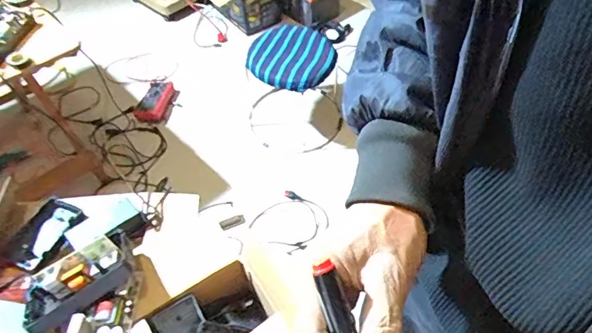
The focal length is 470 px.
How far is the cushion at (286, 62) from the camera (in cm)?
157.2
